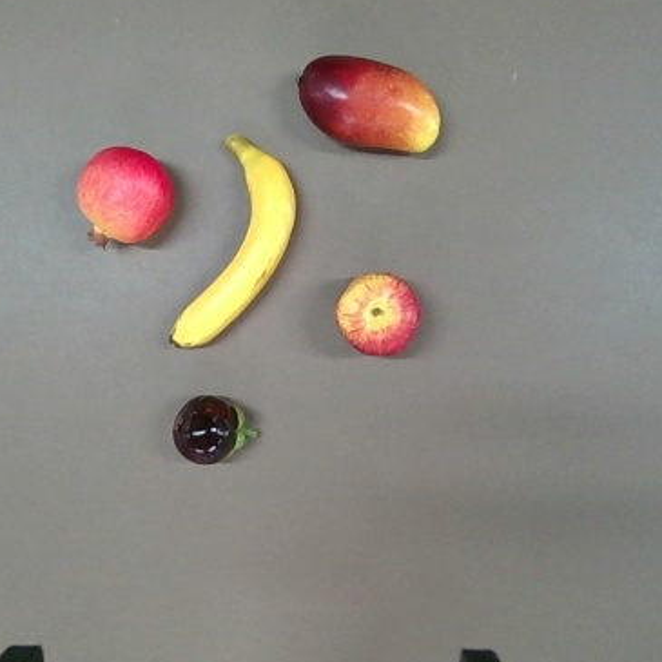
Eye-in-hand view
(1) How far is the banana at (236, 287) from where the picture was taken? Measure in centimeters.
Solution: Estimated at 60.9 cm.
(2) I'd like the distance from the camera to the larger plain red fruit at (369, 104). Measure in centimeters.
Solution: Roughly 56.5 cm.
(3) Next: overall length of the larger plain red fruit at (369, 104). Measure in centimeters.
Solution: About 11.5 cm, I think.
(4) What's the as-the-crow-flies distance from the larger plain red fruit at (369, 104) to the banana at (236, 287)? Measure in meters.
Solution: About 0.184 m apart.
